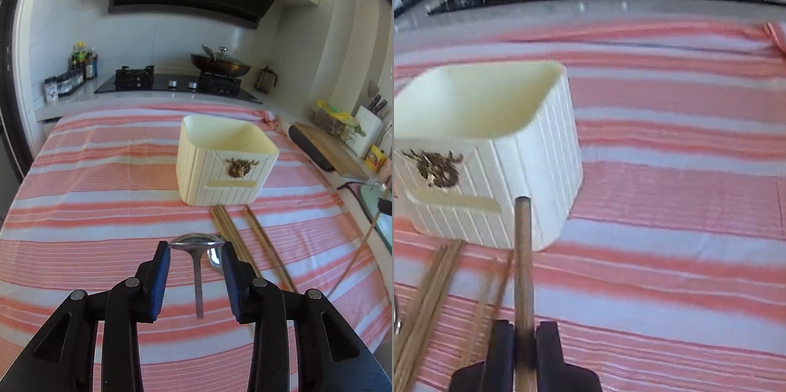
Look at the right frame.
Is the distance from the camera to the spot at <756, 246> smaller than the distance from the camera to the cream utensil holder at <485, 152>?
No
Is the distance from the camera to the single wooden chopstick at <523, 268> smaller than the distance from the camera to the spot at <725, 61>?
Yes
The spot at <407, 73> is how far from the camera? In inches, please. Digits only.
27.7
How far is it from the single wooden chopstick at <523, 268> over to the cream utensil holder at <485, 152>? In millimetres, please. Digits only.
181
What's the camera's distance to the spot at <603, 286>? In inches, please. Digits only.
13.0
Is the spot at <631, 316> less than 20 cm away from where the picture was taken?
No
